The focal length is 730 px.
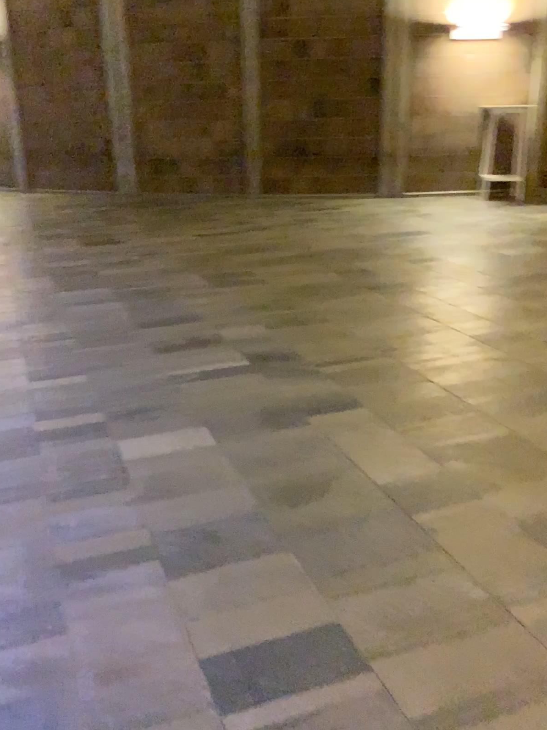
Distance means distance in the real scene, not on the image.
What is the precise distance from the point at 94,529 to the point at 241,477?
1.98ft

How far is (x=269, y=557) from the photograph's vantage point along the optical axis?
7.53 ft

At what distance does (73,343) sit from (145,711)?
2.90m

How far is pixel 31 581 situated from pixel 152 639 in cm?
48

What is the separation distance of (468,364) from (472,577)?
1898mm

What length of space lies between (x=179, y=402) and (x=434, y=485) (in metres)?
1.33

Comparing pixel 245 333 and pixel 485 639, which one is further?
pixel 245 333

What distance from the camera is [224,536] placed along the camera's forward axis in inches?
94.9

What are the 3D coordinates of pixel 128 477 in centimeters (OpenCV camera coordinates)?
(-55, 43, 278)

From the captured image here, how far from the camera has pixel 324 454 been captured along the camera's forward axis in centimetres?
297

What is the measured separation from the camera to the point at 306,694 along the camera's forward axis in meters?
1.75

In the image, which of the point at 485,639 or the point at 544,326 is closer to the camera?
the point at 485,639

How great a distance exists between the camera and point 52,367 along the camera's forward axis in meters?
3.93

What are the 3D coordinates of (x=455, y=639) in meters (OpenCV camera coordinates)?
(0.48, 0.73, 1.93)

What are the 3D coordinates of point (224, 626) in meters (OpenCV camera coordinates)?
(-0.13, 0.72, 1.99)

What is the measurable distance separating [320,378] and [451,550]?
5.14ft

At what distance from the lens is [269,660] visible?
1867mm

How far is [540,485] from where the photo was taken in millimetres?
2709

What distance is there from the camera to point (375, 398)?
3490mm

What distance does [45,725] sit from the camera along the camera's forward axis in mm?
1669
